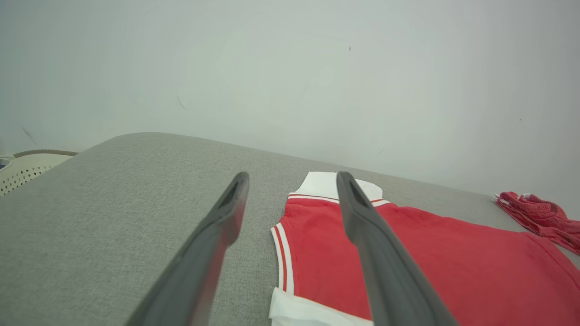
Camera distance of the surface at (181, 95)? Answer in a sentence. The surface at (181, 95) sits 544mm from the camera.
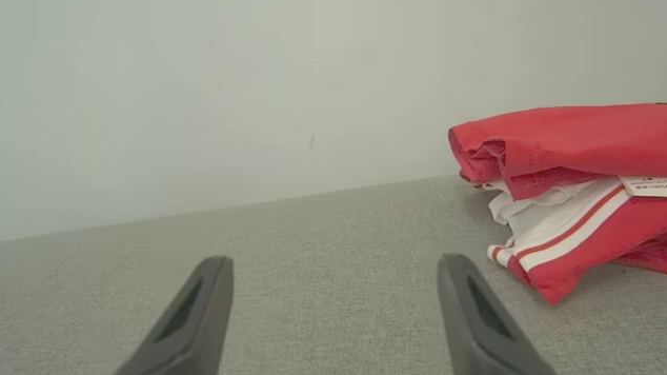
Camera distance of the surface at (132, 248)? Answer in a sentence. The surface at (132, 248) sits 371mm from the camera.
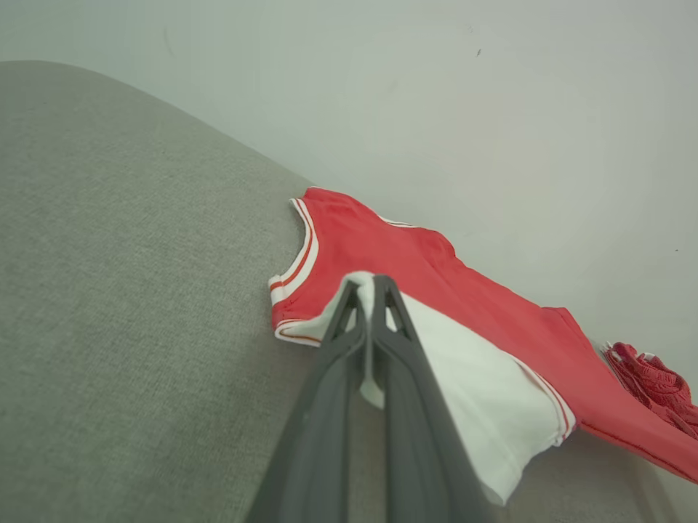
Camera distance of the surface at (320, 134)? Answer in a sentence. The surface at (320, 134) sits 542mm from the camera.
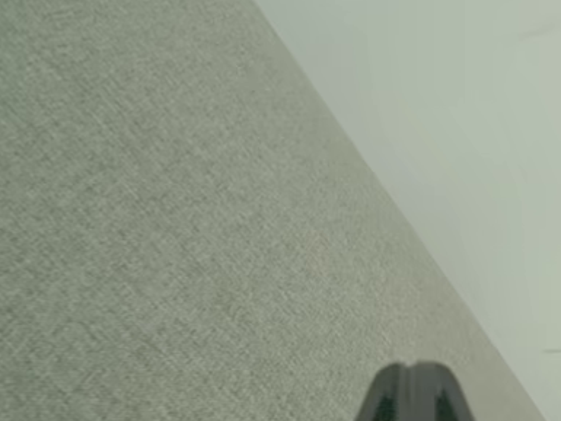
Camera distance of the surface at (165, 121)? Answer in a sentence. The surface at (165, 121) sits 242mm from the camera.
